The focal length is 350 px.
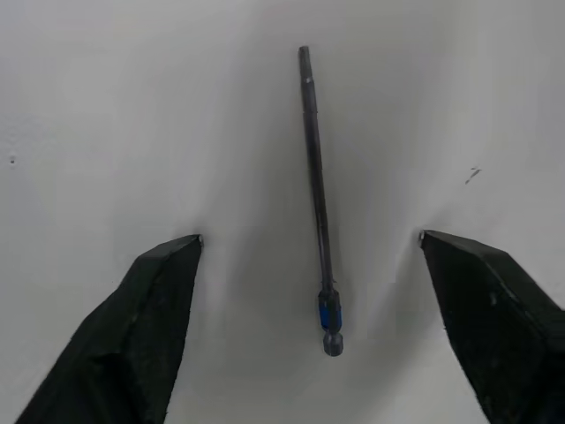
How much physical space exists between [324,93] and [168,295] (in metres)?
0.07

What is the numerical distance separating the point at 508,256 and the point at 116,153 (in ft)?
0.32

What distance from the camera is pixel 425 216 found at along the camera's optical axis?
104 mm

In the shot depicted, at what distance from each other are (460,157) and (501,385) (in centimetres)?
6.1

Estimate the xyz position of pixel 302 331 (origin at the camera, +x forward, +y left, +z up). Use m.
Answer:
(0.108, -0.009, -0.037)

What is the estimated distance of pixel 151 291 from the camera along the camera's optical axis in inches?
2.68

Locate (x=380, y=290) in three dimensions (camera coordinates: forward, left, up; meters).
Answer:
(0.106, -0.032, -0.024)

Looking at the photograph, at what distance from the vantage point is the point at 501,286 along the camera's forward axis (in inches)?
2.61

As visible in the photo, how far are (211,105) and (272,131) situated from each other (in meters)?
0.02

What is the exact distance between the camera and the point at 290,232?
10.1cm

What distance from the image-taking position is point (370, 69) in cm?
9.3

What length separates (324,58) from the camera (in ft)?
0.30

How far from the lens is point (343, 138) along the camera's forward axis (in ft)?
0.32

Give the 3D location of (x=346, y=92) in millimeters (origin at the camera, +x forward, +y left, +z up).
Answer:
(94, -20, 33)

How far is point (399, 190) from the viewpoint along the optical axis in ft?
0.33

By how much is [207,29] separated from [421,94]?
6.0 cm

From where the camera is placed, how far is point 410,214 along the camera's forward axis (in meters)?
0.10

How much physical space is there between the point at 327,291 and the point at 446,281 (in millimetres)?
32
